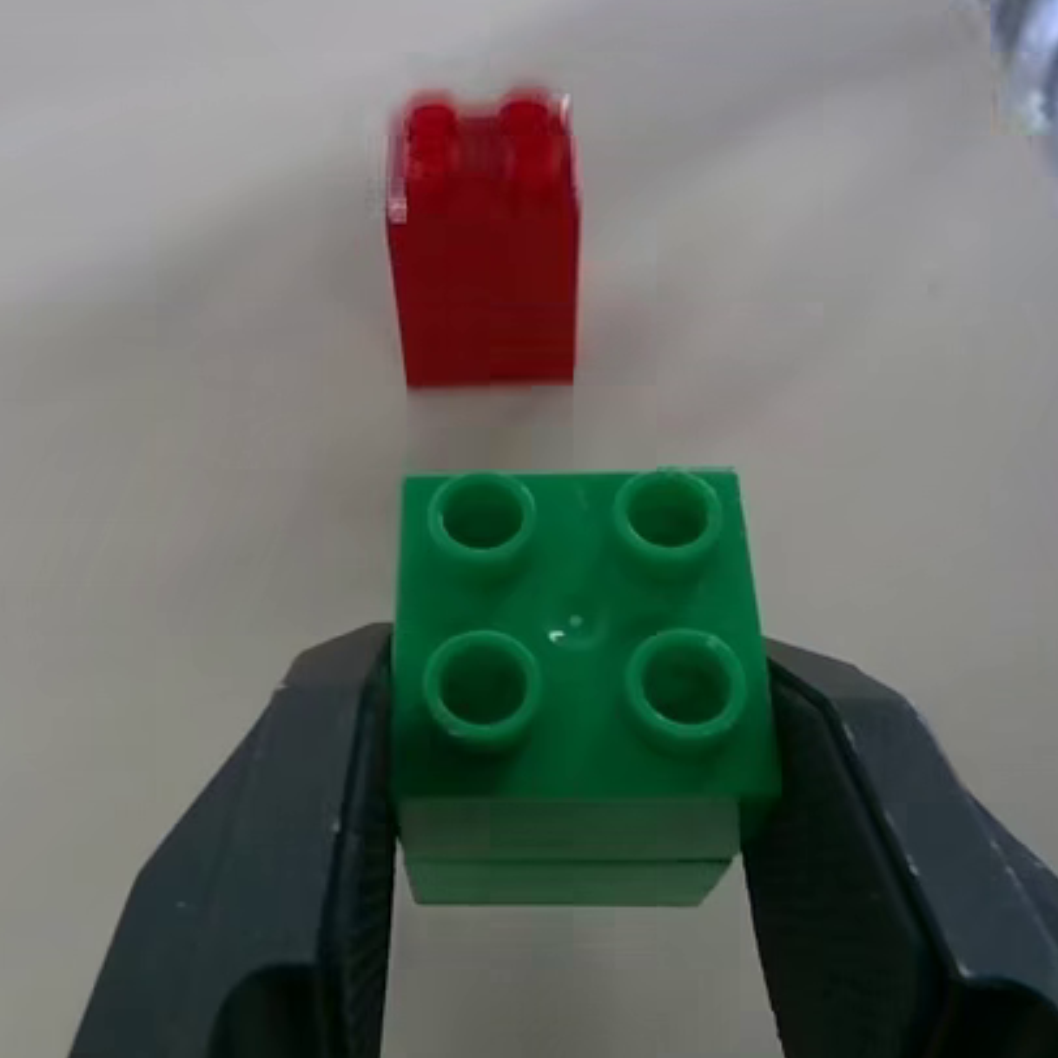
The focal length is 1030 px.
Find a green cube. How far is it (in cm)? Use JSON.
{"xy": [569, 647], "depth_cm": 8.9}
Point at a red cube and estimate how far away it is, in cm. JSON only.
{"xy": [486, 238], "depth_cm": 17.3}
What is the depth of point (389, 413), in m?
0.202
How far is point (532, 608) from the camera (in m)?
0.091
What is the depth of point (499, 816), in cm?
8.6
